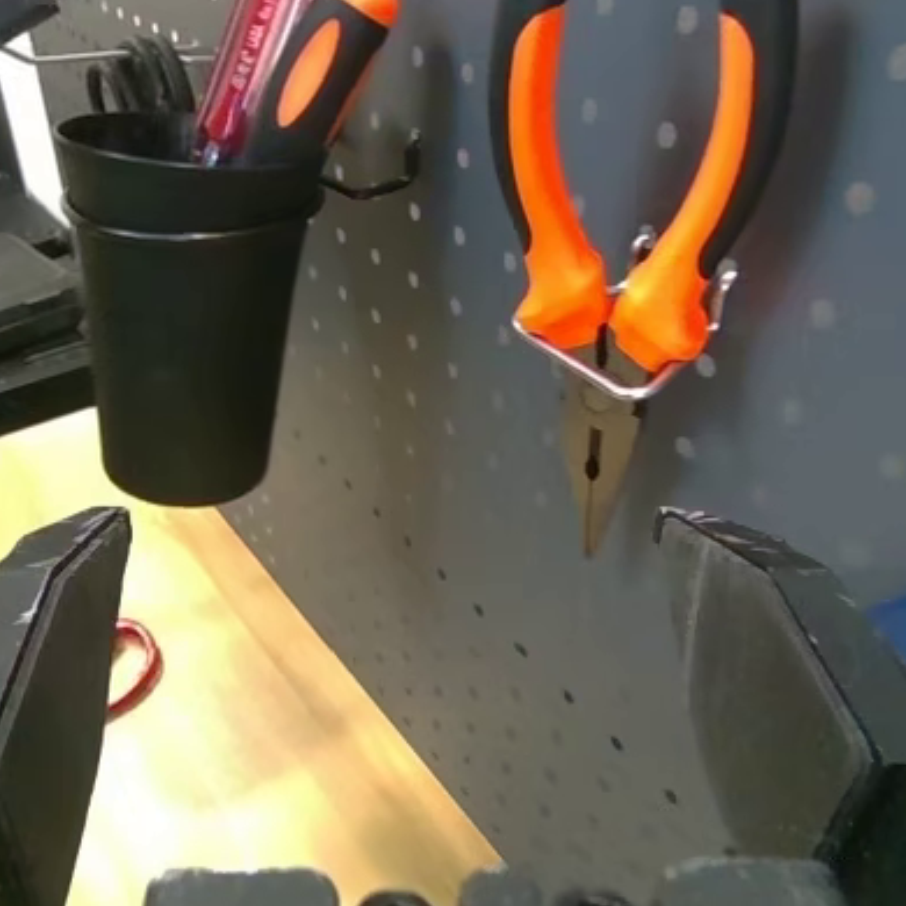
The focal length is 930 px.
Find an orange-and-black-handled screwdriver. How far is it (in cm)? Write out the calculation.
Position in the image: (328, 52)
Endpoints: (283, 51), (358, 89)
Size in pixels = √((358 − 283)² + (89 − 51)²) = 84 px
Physical size ≈ 2.4 cm
Distance = focal length × physical size / size in pixels = 930 × 2.4 / 84 = 26.6 cm
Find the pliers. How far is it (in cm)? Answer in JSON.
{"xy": [623, 338], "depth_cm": 21.0}
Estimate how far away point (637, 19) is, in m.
0.21
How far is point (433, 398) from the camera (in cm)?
34.0
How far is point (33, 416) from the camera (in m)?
1.03
